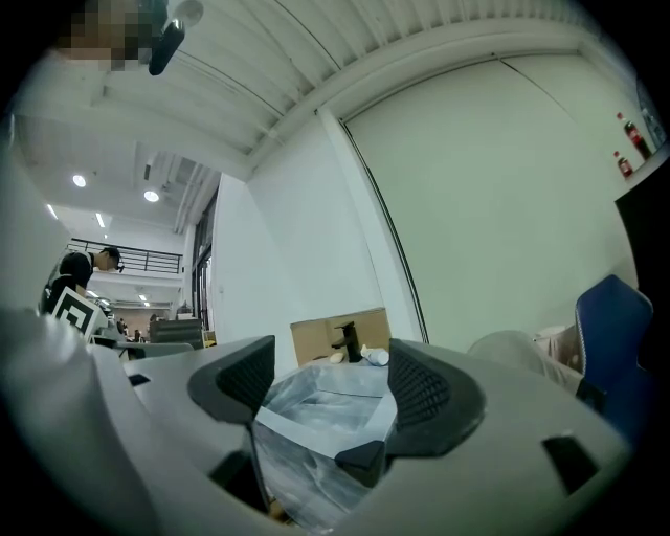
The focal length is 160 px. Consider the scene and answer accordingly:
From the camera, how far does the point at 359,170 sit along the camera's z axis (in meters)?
0.798

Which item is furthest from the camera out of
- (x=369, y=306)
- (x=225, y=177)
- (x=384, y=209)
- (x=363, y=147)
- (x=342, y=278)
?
(x=225, y=177)

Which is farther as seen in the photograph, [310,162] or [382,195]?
[310,162]

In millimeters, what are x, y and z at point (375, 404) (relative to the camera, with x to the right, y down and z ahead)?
(146, 495, 446)

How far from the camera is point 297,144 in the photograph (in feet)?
3.955

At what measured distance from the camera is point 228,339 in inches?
59.64

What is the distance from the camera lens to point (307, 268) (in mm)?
956

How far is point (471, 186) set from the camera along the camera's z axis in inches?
25.83

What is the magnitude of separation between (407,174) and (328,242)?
0.663 metres

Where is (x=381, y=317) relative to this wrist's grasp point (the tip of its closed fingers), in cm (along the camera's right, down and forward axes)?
(20.7, 16.9, 52.8)

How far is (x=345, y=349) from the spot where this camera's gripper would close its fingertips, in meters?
0.697

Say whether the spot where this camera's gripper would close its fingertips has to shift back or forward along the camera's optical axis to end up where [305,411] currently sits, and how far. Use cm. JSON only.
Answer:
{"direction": "forward", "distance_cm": 36.3}

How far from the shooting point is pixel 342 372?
0.574 meters

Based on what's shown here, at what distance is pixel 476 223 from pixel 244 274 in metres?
1.793

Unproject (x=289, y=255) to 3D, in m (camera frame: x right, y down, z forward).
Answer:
(-0.306, -0.063, 1.059)

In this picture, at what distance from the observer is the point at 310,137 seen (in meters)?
1.131

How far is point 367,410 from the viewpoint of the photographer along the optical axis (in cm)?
42.1

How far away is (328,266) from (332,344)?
431 millimetres

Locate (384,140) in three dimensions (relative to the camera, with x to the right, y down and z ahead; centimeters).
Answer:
(37.1, -91.6, 96.0)

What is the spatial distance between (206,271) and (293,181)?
11.129 ft

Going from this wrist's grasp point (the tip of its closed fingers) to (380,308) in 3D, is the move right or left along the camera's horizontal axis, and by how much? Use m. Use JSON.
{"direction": "right", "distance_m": 0.206}

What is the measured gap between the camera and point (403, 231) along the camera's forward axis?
2.803 feet

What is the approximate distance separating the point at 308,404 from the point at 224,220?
2.343 m

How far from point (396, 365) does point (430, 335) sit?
0.852 meters

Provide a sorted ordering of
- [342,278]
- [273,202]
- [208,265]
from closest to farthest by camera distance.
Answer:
[342,278]
[273,202]
[208,265]

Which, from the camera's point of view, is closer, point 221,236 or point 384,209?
point 384,209

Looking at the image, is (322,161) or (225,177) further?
(225,177)
